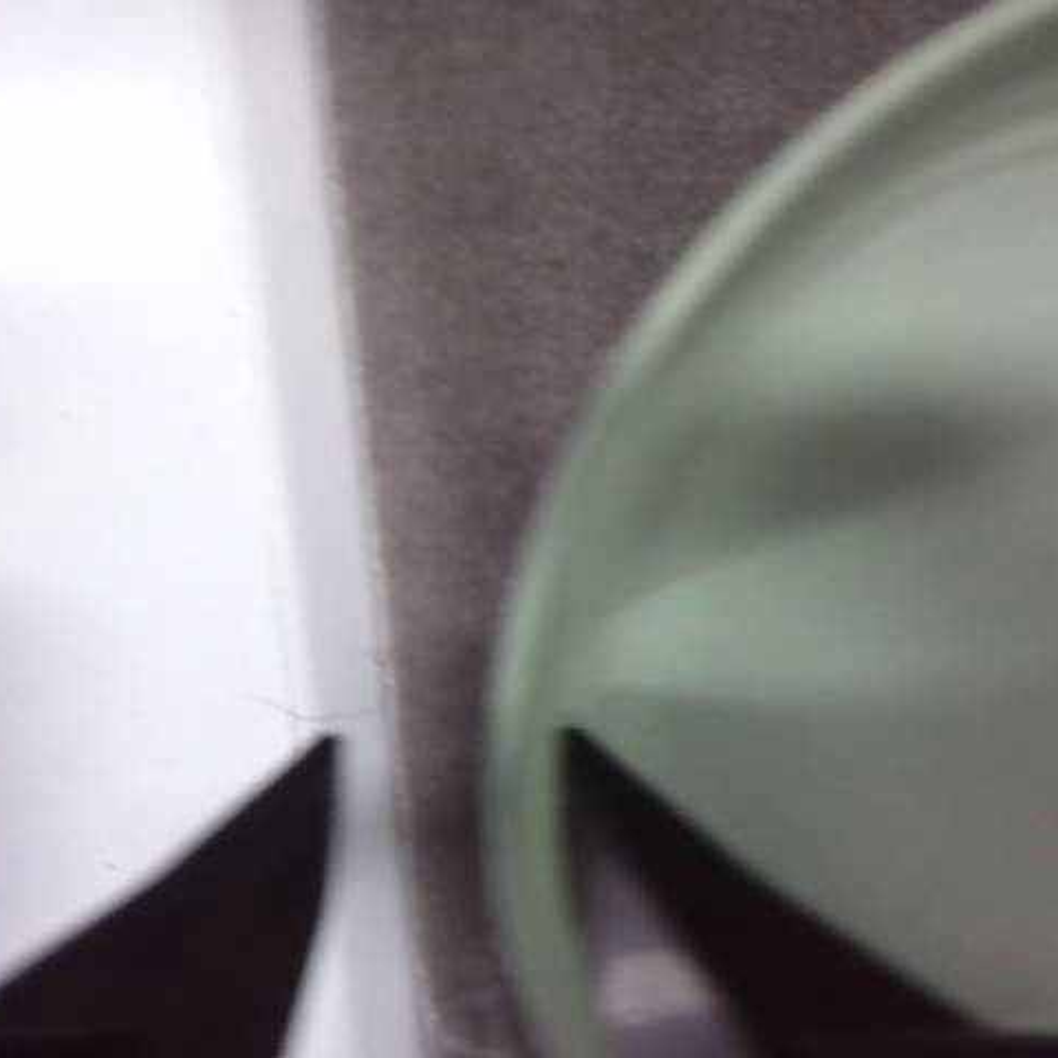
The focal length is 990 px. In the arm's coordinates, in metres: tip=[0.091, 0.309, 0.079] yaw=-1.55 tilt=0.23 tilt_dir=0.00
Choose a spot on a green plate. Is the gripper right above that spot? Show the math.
Green plate: at (827, 552)
Where the gripper would land: (449, 649)
Error right in the picture ≈ 0.066 m
Error up in the picture ≈ 0.019 m
Picture right, in the arm's axes = (cos(yaw), sin(yaw)) = (cos(-1.55), sin(-1.55)) = (0.021, -1.000)
Picture up, in the arm's axes = (-sin(yaw), cos(yaw)) = (1.000, 0.021)
Move = error right * picture right + error up * picture up = 0.066 * (0.021, -1.000) + 0.019 * (1.000, 0.021) = (0.020, -0.066) m
Target = tip + move = (0.091, 0.309) + (0.020, -0.066) = (0.111, 0.243) m
Distance to move = sqrt(0.020^2 + (-0.066)^2) = 0.069 m
Lined up (within 0.02 m)? 0.069 >= 0.02, so no
